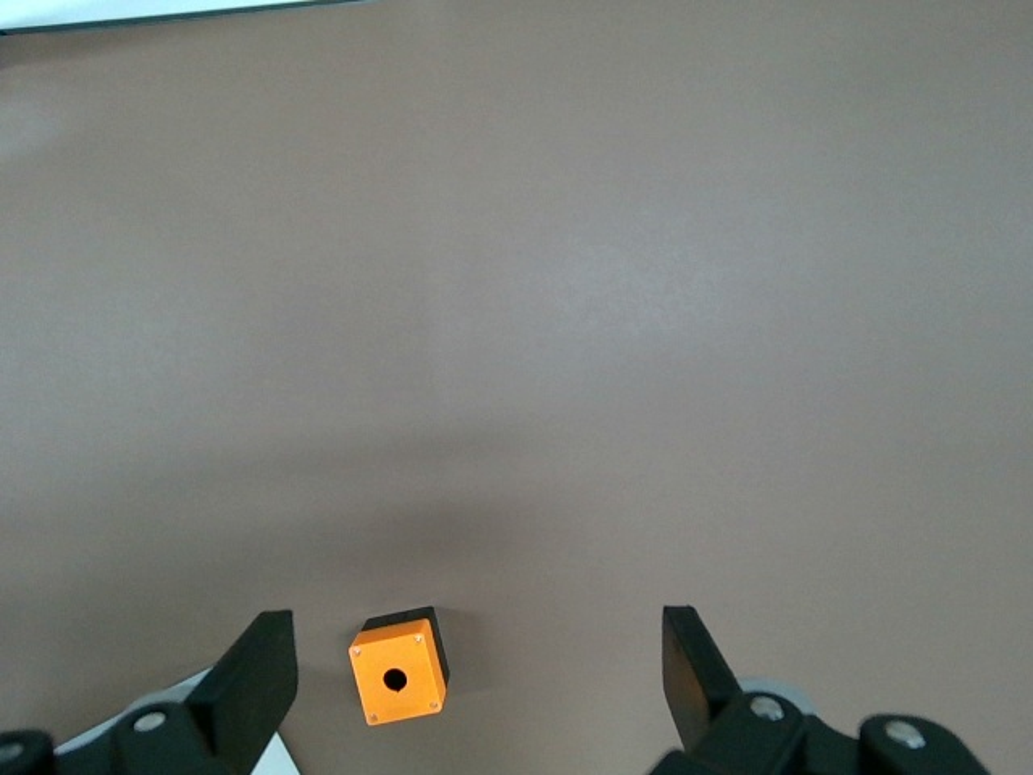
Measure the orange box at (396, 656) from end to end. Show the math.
Actual span ≈ 9.5 cm
Endpoints: (388, 616), (410, 717)
Span in the image = √((410 − 388)² + (717 − 616)²) = 103 px
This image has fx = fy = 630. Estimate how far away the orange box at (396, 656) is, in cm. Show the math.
Distance from the camera = focal length × actual span ÷ span in the image = 630 × 9.5 ÷ 103 = 58.1 cm
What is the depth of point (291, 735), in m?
0.654
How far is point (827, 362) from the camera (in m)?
0.609
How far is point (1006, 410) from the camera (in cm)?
60.6
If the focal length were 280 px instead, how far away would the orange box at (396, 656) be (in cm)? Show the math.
Distance from the camera = focal length × actual span ÷ span in the image = 280 × 9.5 ÷ 103 = 25.8 cm
